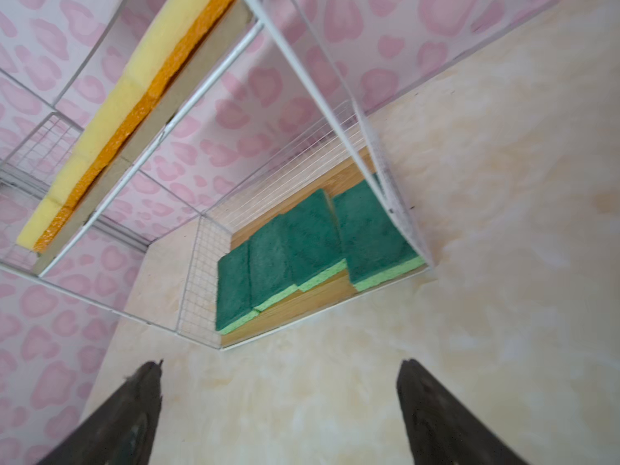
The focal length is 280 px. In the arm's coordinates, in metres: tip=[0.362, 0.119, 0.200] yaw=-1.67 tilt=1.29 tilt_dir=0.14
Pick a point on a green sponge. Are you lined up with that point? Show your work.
Green sponge: pixel (380, 256)
Going straight down, the gripper lands at: (439, 436)
Offset right in the image ~ 0.004 m
Offset up in the image ~ 0.129 m
Image right, in the arm's axes = (cos(yaw), sin(yaw)) = (cos(-1.67), sin(-1.67)) = (-0.099, -0.995)
Image up, in the arm's axes = (-sin(yaw), cos(yaw)) = (0.995, -0.099)
Move = offset right * image right + offset up * image up = 0.004 * (-0.099, -0.995) + 0.129 * (0.995, -0.099) = (0.128, -0.017) m
Goal = tip + move = (0.362, 0.119) + (0.128, -0.017) = (0.490, 0.102) m
Distance to move = sqrt(0.128**2 + (-0.017)**2) = 0.129 m
Lined up (within 0.02 m)? 0.129 >= 0.02, so no
